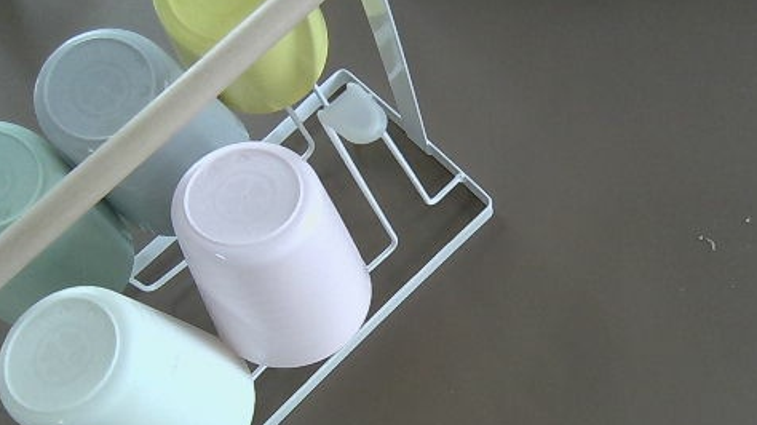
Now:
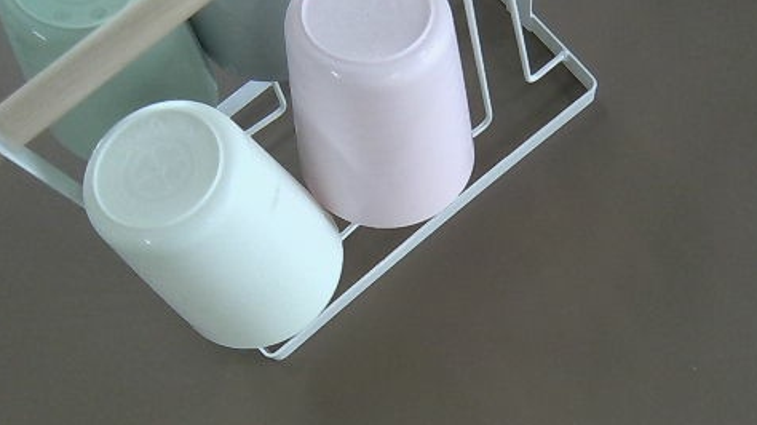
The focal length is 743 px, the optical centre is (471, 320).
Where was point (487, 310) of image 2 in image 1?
[408, 421]
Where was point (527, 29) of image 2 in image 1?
[427, 154]
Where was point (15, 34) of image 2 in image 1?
out of view
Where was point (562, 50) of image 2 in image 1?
[459, 172]
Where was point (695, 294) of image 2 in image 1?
[600, 389]
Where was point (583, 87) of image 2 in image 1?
[482, 203]
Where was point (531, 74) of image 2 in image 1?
[430, 198]
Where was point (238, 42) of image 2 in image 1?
[145, 210]
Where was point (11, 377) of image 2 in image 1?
out of view
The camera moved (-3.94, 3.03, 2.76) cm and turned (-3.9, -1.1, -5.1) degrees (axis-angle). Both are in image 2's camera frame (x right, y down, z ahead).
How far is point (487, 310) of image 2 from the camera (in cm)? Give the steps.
Match in image 1: (408, 421)
Lens distortion: small
With the camera's turn undone = (408, 421) rotated by (3.9, 1.1, 5.1) degrees = (416, 365)
Shift in x = 416 - 487 = -71 px
Pixels from centre = 416 - 471 = -55 px
Depth = (focal length * move right - pixels from centre * move ahead) / shift = (743 * (-3.94) - (-55) * 2.76) / (-71) = (-2927.42 - (-151.8)) / (-71) = -2775.62 / (-71) = 39.1 cm
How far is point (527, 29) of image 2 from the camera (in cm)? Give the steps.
Match in image 1: (427, 154)
Lens distortion: small
With the camera's turn undone = (427, 154) rotated by (3.9, 1.1, 5.1) degrees = (458, 98)
Shift in x = 458 - 527 = -69 px
Pixels from centre = 458 - 471 = -13 px
Depth = (focal length * move right - pixels from centre * move ahead) / shift = (743 * (-3.94) - (-13) * 2.76) / (-69) = (-2927.42 - (-35.88)) / (-69) = -2891.54 / (-69) = 41.9 cm
